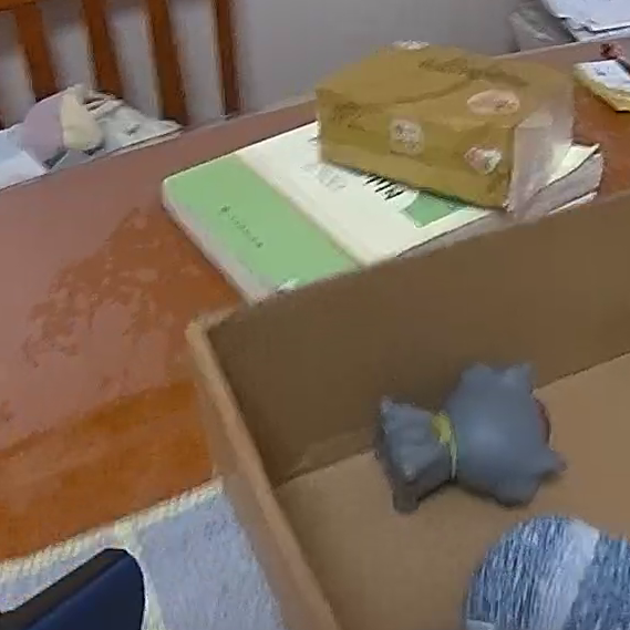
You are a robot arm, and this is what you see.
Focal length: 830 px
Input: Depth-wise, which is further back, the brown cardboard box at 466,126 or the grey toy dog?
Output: brown cardboard box
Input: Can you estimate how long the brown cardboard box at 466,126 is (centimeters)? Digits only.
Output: 15.6
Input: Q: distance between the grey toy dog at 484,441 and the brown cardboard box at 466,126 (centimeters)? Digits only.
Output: 19.3
